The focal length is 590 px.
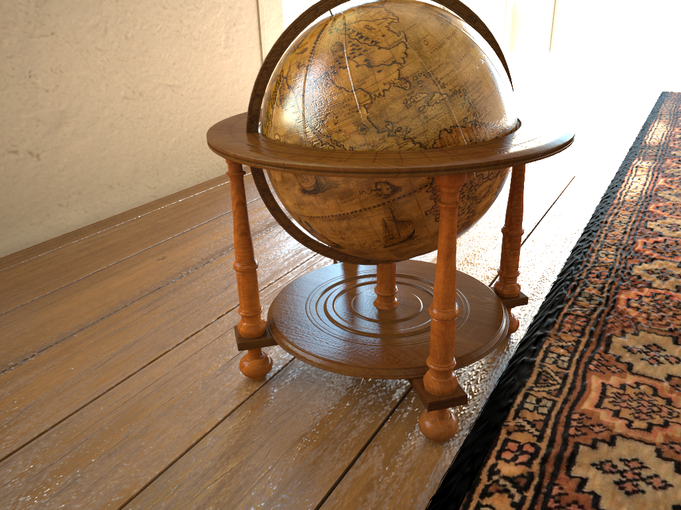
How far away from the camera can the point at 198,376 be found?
2.42 metres

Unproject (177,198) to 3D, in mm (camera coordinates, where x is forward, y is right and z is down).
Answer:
(4644, -1286, -535)

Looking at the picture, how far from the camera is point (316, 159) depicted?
1639mm

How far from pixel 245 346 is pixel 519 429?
1.04m

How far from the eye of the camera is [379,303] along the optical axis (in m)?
2.40

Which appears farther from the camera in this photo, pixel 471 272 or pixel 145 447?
pixel 471 272

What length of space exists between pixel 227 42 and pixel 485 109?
380cm

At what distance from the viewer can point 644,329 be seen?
102 inches

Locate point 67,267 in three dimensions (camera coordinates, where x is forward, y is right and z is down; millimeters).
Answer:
(3461, -1602, 7)

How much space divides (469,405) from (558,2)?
52.1 feet

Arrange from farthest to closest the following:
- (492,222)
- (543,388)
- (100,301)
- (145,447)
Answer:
(492,222) > (100,301) > (543,388) > (145,447)

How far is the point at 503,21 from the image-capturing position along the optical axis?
11.5 metres

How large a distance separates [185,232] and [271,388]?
76.5 inches

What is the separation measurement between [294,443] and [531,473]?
2.55 ft

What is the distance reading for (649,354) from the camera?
2.42m

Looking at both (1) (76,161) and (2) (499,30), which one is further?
(2) (499,30)

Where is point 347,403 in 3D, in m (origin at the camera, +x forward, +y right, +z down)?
(2.22, 0.03, 0.51)

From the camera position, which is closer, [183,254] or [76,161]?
[183,254]

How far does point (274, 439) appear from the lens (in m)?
2.04

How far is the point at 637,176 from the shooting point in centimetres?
476

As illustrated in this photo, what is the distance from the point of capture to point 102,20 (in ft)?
12.9

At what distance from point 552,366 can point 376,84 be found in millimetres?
1355

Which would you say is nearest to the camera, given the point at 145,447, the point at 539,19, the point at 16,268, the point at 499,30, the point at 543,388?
the point at 145,447
